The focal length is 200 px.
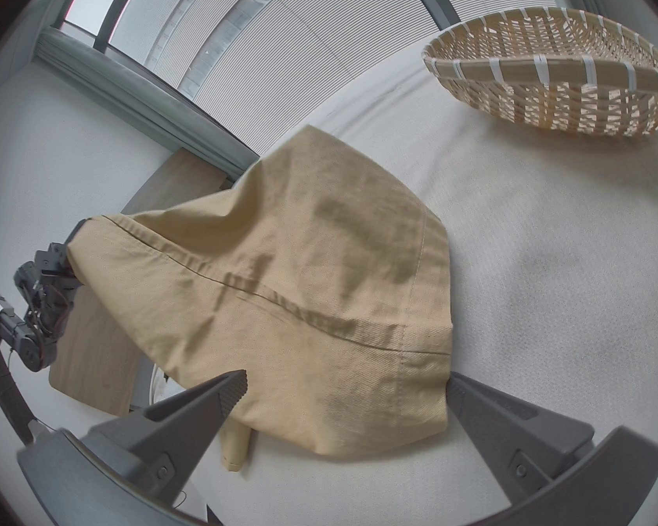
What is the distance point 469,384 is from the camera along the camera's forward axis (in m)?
0.062

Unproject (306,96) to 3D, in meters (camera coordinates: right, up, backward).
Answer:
(-0.138, 0.958, -0.976)

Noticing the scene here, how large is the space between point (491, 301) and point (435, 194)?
0.102 metres

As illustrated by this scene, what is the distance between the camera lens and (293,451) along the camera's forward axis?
0.132 m

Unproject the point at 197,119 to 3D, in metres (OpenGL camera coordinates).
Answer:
(-0.807, 0.874, -0.960)

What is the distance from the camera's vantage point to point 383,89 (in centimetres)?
38.8

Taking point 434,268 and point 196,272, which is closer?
point 434,268

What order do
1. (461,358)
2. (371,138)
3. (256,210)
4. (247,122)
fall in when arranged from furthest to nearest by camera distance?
(247,122) > (371,138) > (256,210) > (461,358)

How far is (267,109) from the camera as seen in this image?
1038 millimetres

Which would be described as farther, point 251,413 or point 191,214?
point 191,214

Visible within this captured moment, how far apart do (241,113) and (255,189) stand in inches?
51.81

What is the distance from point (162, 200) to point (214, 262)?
3.798ft

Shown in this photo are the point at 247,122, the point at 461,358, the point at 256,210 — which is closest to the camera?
the point at 461,358

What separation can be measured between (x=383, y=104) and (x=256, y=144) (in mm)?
1174

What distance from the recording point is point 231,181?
4.438ft

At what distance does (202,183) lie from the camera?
3.767 feet

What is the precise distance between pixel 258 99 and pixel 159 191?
776 millimetres

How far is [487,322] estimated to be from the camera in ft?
0.296

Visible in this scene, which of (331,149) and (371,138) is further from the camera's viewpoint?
(371,138)

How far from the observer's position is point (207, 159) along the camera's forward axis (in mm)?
1182

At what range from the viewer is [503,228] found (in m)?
0.104

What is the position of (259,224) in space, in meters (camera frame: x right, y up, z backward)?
(-0.065, 0.037, -0.186)

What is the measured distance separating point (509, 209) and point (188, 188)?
4.722ft
